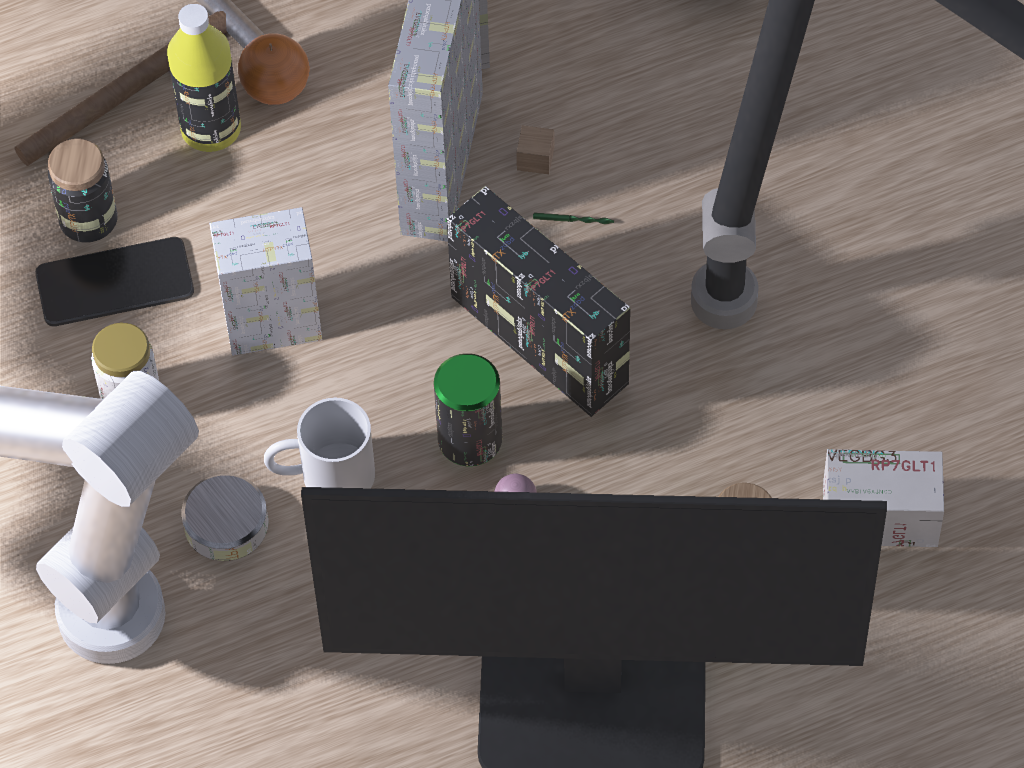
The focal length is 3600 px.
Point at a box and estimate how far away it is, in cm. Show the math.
Pixel: (895, 484)
Edge pixels: (823, 496), (943, 499)
Span in the image = √((943 - 823)² + (499 - 496)²) = 120 px
Real span ≈ 11.8 cm
Depth = focal length × real span / span in the image = 3600 × 11.8 / 120 = 354.0 cm
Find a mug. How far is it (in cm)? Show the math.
Pixel: (330, 446)
Edge pixels: (277, 443), (371, 443)
Span in the image = 371 - 277 = 94 px
Real span ≈ 9.5 cm
Depth = focal length × real span / span in the image = 3600 × 9.5 / 94 = 363.8 cm
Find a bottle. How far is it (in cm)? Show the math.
Pixel: (203, 82)
Edge pixels: (172, 82), (233, 72)
Span in the image = √((233 - 172)² + (82 - 72)²) = 62 px
Real span ≈ 6.5 cm
Depth = focal length × real span / span in the image = 3600 × 6.5 / 62 = 377.4 cm
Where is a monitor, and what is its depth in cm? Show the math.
Pixel: (593, 604)
Edge pixels: (320, 625), (866, 638)
Span in the image = √((866 - 320)² + (638 - 625)²) = 546 px
Real span ≈ 51.2 cm
Depth = focal length × real span / span in the image = 3600 × 51.2 / 546 = 337.6 cm
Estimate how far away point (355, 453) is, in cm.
356.0
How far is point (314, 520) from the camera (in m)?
3.204
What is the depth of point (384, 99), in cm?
388.4
